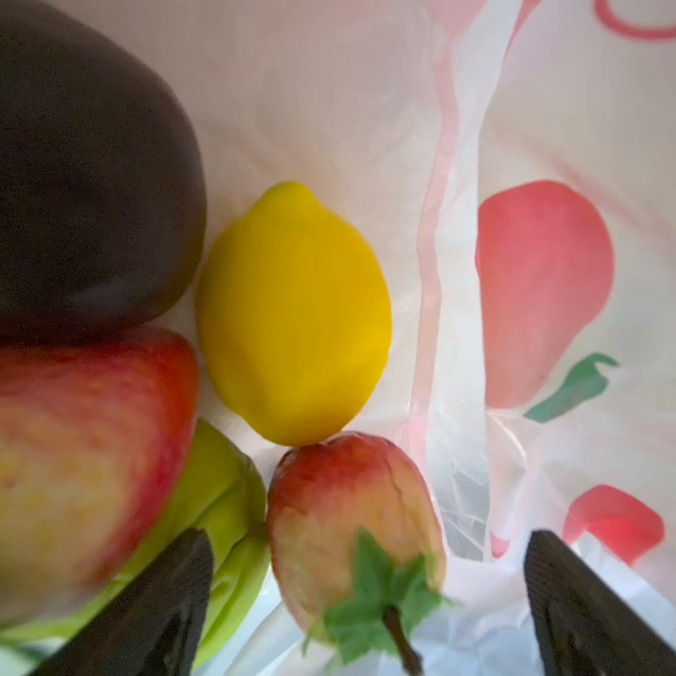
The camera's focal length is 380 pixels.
(1) To make space for a caption beside the yellow fruit near x=287, y=240, away from the dark purple fruit near x=16, y=165, should the image be padded on the left or right edge? Return JSON.
Solution: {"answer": "right"}
(2) To get farther from the dark purple fruit near x=16, y=165, which way should the gripper slide sideways in the camera's view, right or left? Return JSON.
Solution: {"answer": "right"}
(3) A shout from the camera bounces off each object. Which of the yellow fruit near x=287, y=240 or the dark purple fruit near x=16, y=165 sends its echo back quicker? Return JSON.
Solution: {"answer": "the dark purple fruit"}
(4) Suppose a depth-based mist overlay is applied to the picture. Which of the yellow fruit near x=287, y=240 or the dark purple fruit near x=16, y=165 would be hidden less by the mist? Return JSON.
Solution: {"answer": "the dark purple fruit"}
